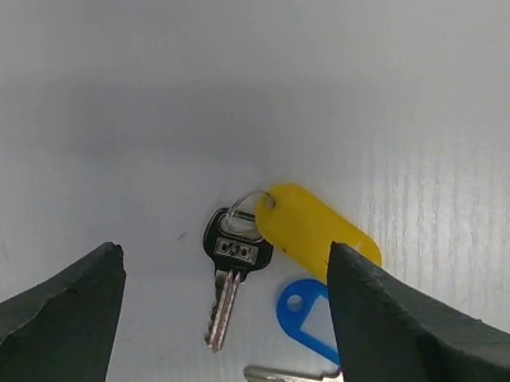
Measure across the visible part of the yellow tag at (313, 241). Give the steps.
Physical span ~ 2.1 cm
Edge pixels: (298, 262), (335, 212)
Apparent span = sqrt((335 - 298)**2 + (262 - 212)**2) = 62 px
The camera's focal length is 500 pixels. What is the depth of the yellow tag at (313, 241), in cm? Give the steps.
Depth = focal length * physical span / apparent span = 500 * 2.1 / 62 = 16.9 cm
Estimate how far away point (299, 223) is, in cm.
16.9
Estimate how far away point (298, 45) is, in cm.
16.7
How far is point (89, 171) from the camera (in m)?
0.18
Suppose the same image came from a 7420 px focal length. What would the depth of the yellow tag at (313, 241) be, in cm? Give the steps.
Depth = focal length * physical span / apparent span = 7420 * 2.1 / 62 = 251.3 cm
